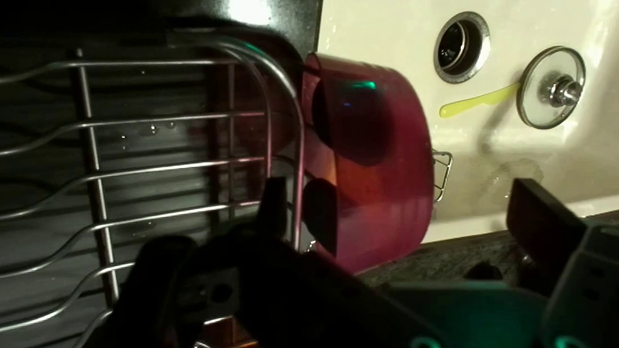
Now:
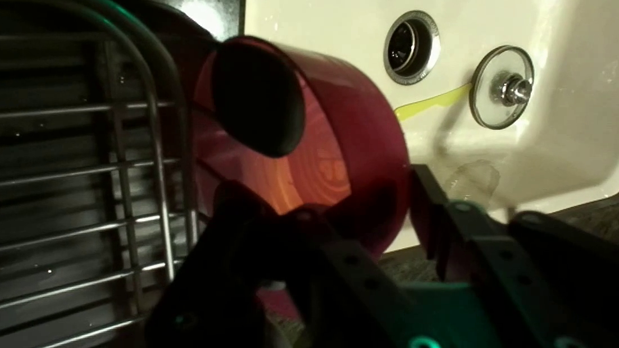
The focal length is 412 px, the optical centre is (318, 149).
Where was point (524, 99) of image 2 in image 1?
[573, 100]
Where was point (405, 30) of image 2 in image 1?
[456, 29]
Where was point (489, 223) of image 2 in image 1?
on the gripper
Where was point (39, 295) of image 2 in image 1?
hidden
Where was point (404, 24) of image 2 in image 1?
[455, 24]
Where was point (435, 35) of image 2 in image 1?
[486, 35]
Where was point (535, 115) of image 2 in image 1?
[583, 116]
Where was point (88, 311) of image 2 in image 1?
hidden
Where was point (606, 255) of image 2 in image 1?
on the gripper
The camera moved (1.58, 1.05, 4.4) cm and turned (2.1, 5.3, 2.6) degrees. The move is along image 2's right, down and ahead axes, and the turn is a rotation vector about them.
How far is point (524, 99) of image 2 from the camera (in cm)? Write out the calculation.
Same point in image 1: (573, 100)
Lens distortion: small
Corrected for the turn = (573, 100) rotated by (-2.1, -5.3, -2.6) degrees = (520, 107)
Disparity in y = 107 - 99 = 8 px, too small to triangulate
Depth ≈ 73.1 cm
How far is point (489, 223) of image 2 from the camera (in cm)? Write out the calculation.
Same point in image 1: it moves with the camera, so can't triangulate
Depth ≈ 12.5 cm
